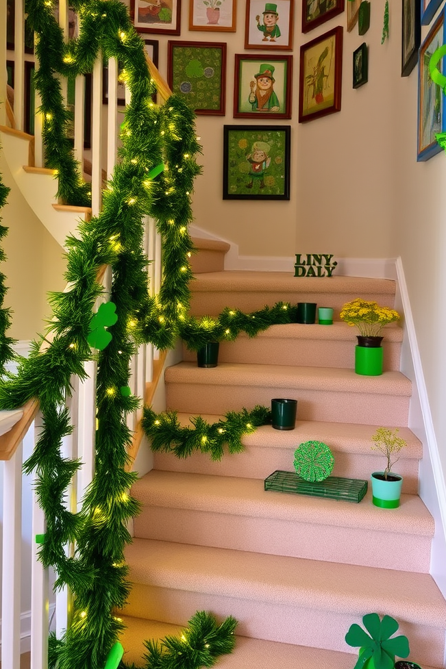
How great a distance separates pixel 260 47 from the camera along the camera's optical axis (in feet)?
13.6

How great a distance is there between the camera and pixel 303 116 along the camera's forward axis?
409cm

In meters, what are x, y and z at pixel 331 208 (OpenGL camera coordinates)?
(0.63, 0.74, -3.81)

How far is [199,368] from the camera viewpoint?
8.57 ft

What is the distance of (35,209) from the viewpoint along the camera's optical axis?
8.84 ft

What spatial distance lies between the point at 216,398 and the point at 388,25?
1.84 meters

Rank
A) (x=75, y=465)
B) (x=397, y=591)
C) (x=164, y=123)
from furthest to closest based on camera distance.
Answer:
(x=164, y=123) → (x=397, y=591) → (x=75, y=465)

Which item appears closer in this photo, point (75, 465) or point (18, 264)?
point (75, 465)

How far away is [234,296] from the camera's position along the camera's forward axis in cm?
294

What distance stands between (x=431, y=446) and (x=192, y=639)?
2.90 ft

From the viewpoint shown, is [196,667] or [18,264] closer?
[196,667]

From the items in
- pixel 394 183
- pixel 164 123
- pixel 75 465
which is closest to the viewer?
pixel 75 465

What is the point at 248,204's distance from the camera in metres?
4.29

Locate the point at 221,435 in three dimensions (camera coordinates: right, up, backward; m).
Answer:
(0.00, -0.34, -2.29)

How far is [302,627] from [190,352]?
1227mm

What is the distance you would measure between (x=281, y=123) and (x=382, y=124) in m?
1.21

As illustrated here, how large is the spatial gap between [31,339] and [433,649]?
6.96 ft

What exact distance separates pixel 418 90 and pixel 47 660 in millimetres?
2060

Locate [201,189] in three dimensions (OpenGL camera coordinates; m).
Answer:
(-0.14, 0.96, -4.31)

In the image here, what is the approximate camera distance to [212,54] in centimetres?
418

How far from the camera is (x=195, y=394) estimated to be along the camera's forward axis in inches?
101

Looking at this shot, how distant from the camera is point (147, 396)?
2384 millimetres
